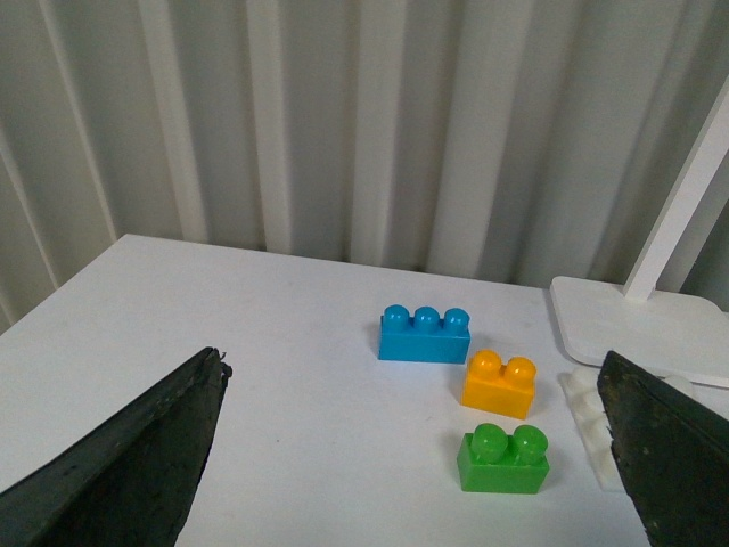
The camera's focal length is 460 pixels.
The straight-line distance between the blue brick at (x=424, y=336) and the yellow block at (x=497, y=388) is 93 millimeters.
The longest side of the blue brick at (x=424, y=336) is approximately 95 millimeters.
